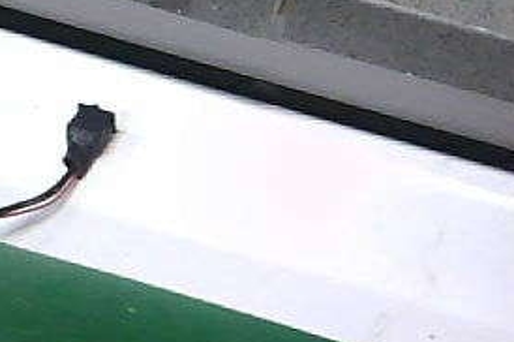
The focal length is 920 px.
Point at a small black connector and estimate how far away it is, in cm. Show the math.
Position in the image: (94, 124)
Edges: (67, 170), (102, 110)
Apparent span = sqrt((102 - 67)^2 + (170 - 110)^2) = 69 px
Actual span: about 3.8 cm
Depth = focal length * actual span / apparent span = 920 * 3.8 / 69 = 50.7 cm
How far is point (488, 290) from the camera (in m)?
0.46
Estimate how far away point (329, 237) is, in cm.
46.9
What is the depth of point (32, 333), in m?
0.34
